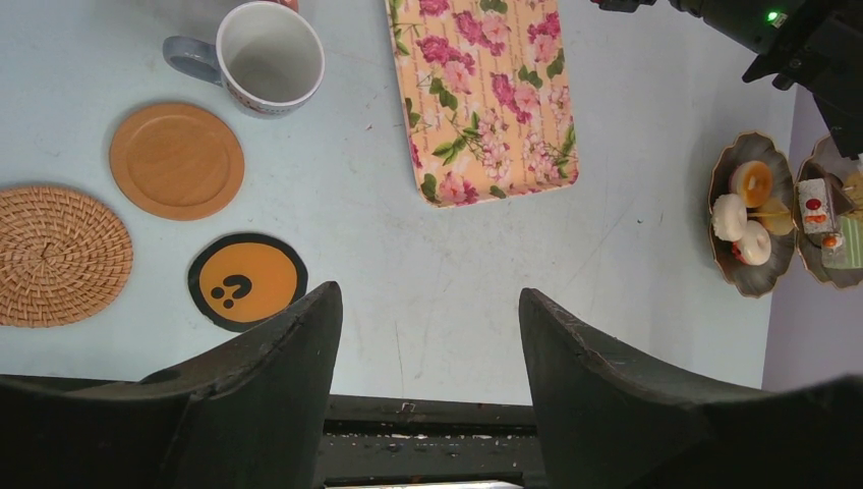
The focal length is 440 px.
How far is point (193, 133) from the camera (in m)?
0.336
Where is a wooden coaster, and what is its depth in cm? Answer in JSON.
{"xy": [178, 167], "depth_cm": 33.2}
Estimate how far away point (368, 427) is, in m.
0.414
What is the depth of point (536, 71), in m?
0.500
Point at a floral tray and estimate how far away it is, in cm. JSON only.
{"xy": [477, 48], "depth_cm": 46.0}
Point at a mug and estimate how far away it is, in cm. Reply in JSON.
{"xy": [262, 61], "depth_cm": 34.4}
